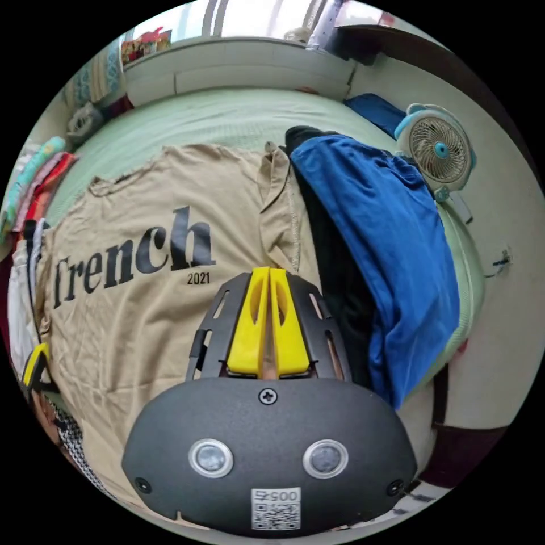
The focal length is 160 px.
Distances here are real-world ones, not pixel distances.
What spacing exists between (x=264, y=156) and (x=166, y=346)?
0.330 meters

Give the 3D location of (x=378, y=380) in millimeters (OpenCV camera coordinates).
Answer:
(111, 112, 127)

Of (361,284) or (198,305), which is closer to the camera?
(361,284)

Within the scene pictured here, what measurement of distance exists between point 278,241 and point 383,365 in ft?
0.643

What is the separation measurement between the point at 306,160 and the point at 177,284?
0.237m

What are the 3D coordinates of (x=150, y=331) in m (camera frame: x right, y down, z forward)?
(-0.161, 0.072, 0.163)

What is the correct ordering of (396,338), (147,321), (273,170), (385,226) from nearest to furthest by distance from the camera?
(396,338), (385,226), (147,321), (273,170)

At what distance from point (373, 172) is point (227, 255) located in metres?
0.230

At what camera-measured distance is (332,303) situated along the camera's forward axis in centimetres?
17.2

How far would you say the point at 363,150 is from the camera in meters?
0.171

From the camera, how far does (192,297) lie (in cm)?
18.5

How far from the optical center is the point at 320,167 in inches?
6.53

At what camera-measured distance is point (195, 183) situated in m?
0.240

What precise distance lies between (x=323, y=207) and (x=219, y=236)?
0.144 meters

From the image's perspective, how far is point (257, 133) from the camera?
0.318m

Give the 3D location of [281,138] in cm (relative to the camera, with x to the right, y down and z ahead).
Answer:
(1.6, -34.6, 31.6)

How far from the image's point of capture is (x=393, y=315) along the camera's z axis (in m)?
0.121

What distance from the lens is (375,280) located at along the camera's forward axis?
0.136 meters

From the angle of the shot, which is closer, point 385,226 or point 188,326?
point 385,226

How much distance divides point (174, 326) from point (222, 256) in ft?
0.362

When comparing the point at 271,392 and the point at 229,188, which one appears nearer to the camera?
the point at 271,392

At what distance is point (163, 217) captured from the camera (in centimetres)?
21.3

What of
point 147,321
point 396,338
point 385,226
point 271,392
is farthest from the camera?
point 147,321
